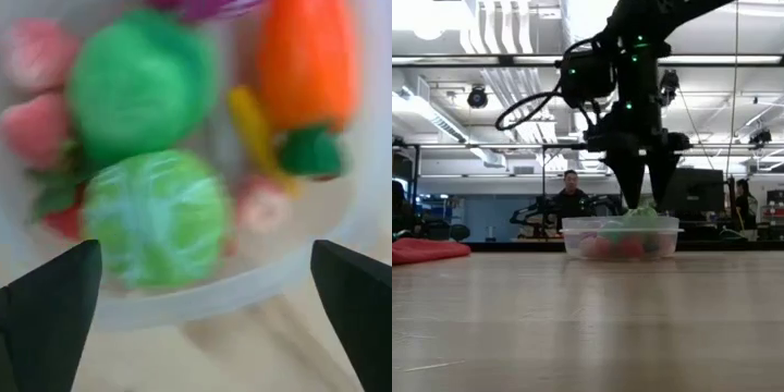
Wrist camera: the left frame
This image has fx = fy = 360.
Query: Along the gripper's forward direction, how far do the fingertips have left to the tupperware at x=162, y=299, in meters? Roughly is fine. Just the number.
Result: 0.07
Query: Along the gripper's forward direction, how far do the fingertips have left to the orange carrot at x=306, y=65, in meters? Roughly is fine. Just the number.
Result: 0.07
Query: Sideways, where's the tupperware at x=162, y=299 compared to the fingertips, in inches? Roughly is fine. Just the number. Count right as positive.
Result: -1
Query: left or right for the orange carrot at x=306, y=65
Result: right
